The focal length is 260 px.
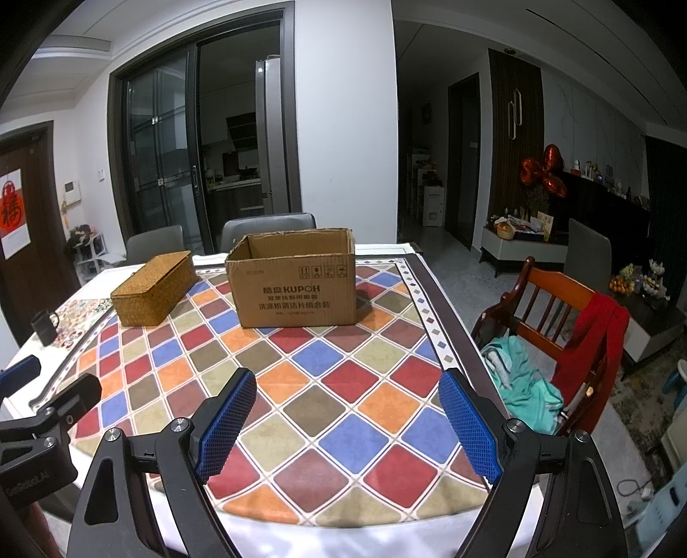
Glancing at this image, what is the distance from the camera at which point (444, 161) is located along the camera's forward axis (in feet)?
10.147

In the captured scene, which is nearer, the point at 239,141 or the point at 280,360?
the point at 280,360

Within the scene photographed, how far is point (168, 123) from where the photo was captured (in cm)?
125.4

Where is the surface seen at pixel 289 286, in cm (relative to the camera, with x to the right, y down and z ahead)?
(-10.1, -1.6, 45.2)

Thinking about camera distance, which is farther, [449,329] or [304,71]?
[304,71]

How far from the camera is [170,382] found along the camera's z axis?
36.9 cm

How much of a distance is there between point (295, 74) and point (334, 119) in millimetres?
385

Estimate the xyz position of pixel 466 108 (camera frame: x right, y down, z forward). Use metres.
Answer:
(1.445, -2.282, 2.388)

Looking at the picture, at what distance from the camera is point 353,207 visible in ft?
5.094

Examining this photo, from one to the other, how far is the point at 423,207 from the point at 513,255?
1689mm

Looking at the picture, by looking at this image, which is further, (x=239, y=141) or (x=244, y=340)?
(x=239, y=141)

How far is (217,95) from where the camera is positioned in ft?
8.462

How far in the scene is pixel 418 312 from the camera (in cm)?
53.5

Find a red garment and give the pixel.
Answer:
[595,344]

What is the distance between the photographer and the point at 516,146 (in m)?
1.852

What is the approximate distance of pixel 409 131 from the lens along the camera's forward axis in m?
3.610

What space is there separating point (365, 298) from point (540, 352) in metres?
1.465

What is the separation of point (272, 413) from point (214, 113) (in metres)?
4.015
